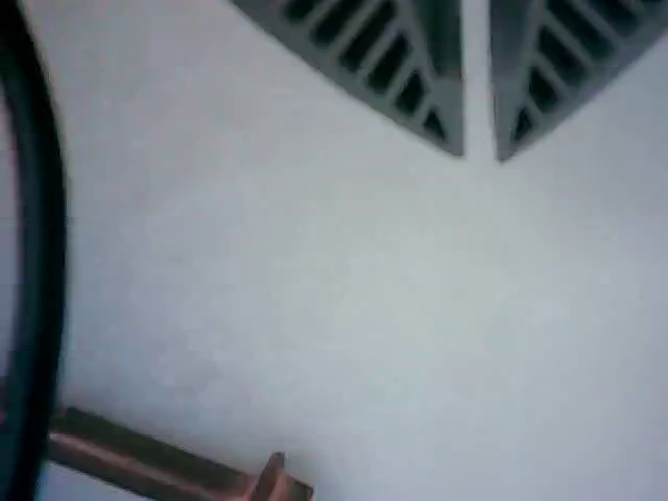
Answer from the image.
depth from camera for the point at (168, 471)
Depth: 14.2 centimetres.
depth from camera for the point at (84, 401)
Depth: 14.9 centimetres.
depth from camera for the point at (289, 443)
Depth: 15.1 centimetres.
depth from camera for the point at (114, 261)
Depth: 16.3 centimetres.
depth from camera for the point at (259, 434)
Depth: 15.1 centimetres.
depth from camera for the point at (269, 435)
Depth: 15.1 centimetres.
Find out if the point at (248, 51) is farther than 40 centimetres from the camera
no
